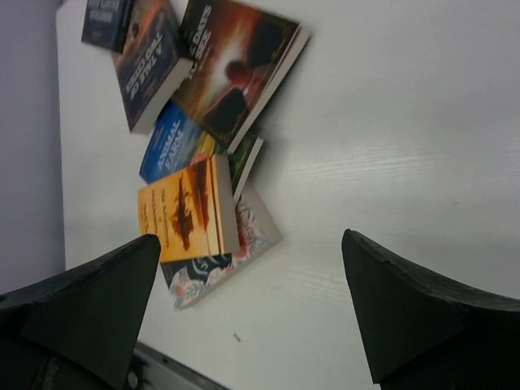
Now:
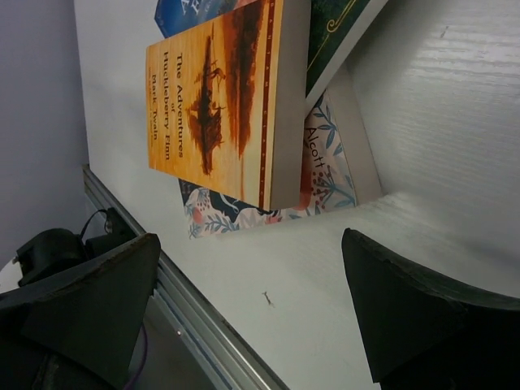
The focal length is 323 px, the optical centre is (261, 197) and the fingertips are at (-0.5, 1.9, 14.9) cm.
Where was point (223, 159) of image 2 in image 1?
[196, 237]
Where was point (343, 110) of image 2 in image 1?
[252, 199]
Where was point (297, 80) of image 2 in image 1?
[227, 189]
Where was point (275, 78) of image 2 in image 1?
[216, 190]
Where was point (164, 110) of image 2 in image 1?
[153, 222]
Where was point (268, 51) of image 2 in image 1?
[212, 179]
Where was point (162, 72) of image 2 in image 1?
[151, 201]
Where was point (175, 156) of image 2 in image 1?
[164, 248]
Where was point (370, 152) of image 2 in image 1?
[270, 218]
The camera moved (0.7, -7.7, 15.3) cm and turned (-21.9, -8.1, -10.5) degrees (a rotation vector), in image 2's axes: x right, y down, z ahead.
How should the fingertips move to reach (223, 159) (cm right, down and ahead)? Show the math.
Same point in image 1: (196, 237)
Lens distortion: small
Corrected for the turn = (196, 237) rotated by (21.9, 8.1, 10.5) degrees = (247, 104)
Disparity in y = 104 − 159 = -55 px
Pixels from centre = 104 − 197 = -93 px
Depth = (focal length × move down − pixels from centre × move ahead) / disparity = (323 × (-7.7) − (-93) × 15.3) / (-55) = (-2487.1 − (-1422.9)) / (-55) = -1064.2 / (-55) = 19.3 cm
Right of the camera = (x − centre x) × depth / focal length = (223 − 261) × 19.3 / 323 = -2.3 cm
Down from the camera = (y − centre y) × depth / focal length = (159 − 197) × 19.3 / 323 = -2.3 cm
Offset = (right, down, depth) − fingertips = (-2.3, -2.3, 19.3) − (-0.5, 1.9, 14.9) = (-1.8, -4.2, 4.4) cm
Is that point where the fingertips would close? no
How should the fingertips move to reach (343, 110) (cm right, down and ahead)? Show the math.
Same point in image 1: (252, 199)
Lens distortion: small, but the shift is too small to rely on once the turn is undone
Depth ≈ 17.4 cm
Right of the camera = (x − centre x) × depth / focal length = (343 − 261) × 17.4 / 323 = 4.4 cm
Down from the camera = (y − centre y) × depth / focal length = (110 − 197) × 17.4 / 323 = -4.7 cm
Offset = (right, down, depth) − fingertips = (4.4, -4.7, 17.4) − (-0.5, 1.9, 14.9) = (4.9, -6.6, 2.5) cm
Is that point where the fingertips would close? no
